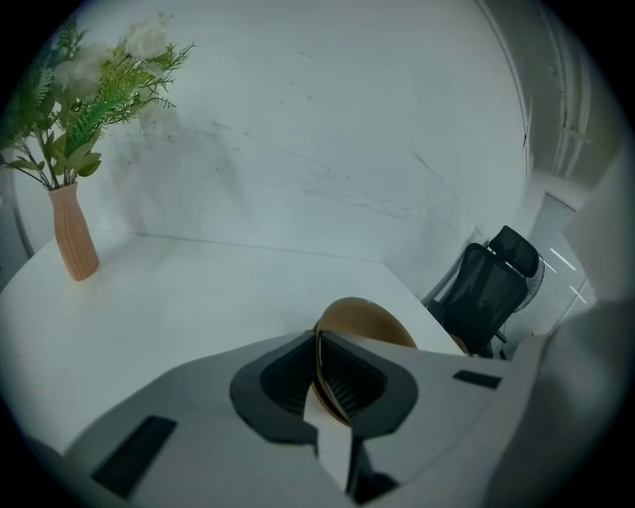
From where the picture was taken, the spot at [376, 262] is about 43.7cm away.
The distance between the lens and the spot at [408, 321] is 25.2cm.
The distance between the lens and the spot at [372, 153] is 25.7cm.
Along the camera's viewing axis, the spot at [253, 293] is 20.0cm out.
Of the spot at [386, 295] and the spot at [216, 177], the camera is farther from the spot at [386, 295].
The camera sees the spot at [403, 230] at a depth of 40.6cm.
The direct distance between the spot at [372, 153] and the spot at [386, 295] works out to 30.1cm.
